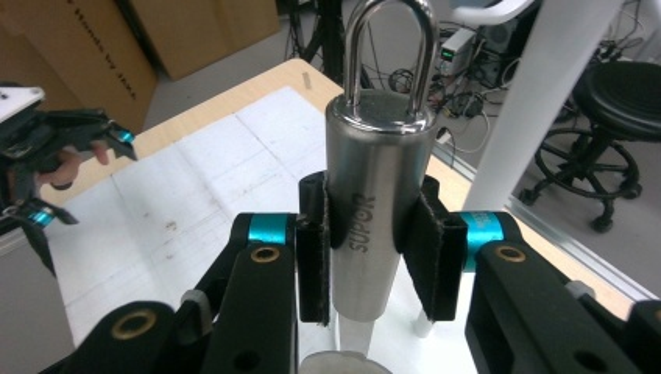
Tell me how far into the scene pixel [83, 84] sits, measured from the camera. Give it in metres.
1.27 metres.

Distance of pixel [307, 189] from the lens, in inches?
4 inches.

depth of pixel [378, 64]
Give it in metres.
1.83 metres.

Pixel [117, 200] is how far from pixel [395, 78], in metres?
1.47 metres.

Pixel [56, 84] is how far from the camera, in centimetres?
116 centimetres.

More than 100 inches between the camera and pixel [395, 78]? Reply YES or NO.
NO.

